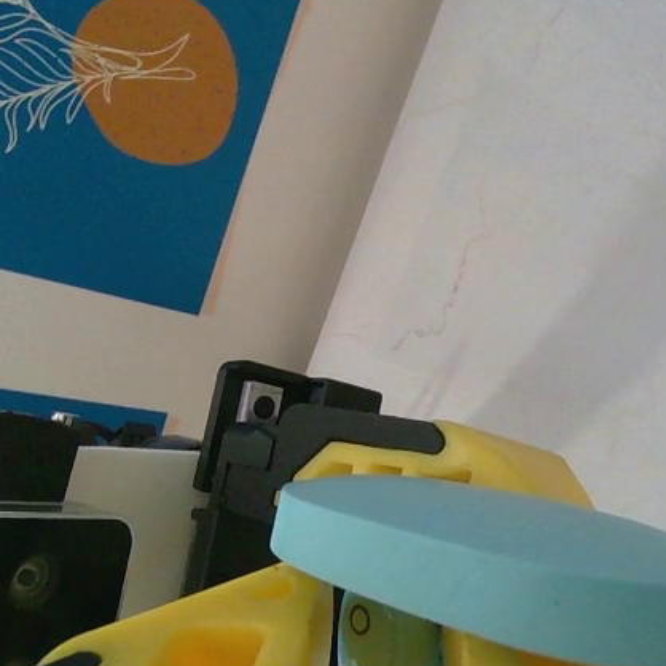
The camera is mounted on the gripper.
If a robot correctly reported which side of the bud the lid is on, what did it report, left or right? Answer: right
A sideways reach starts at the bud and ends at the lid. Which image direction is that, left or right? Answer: right
